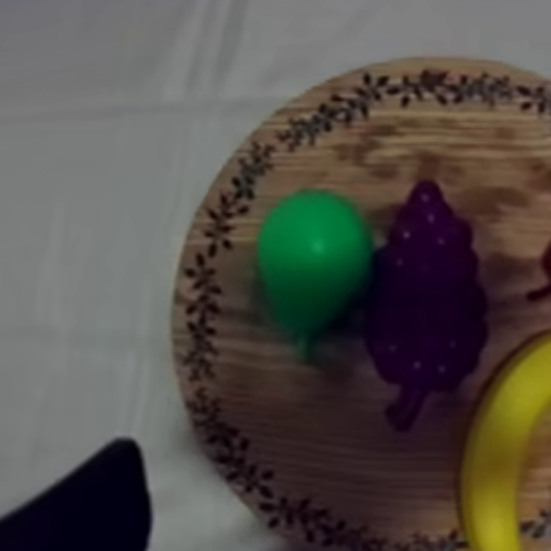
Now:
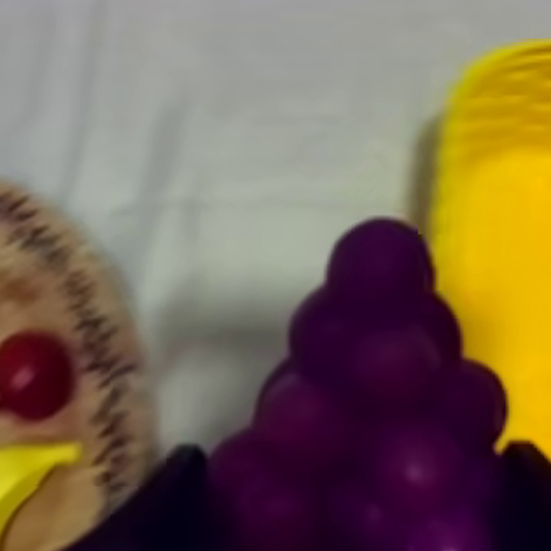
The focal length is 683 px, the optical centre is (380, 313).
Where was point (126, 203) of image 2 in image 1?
out of view
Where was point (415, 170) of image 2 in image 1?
out of view
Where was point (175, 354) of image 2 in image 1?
out of view
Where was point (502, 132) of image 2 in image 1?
out of view
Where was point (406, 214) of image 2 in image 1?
out of view
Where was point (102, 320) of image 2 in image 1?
out of view
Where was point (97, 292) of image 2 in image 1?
out of view
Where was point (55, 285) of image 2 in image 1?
out of view
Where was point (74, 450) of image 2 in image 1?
out of view
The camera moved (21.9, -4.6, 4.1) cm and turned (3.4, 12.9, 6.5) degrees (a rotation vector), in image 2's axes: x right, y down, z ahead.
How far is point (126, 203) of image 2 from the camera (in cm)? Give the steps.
Match in image 1: out of view, so can't triangulate
Depth: about 37.6 cm
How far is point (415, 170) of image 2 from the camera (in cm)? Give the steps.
Match in image 1: out of view, so can't triangulate
Depth: about 39.3 cm
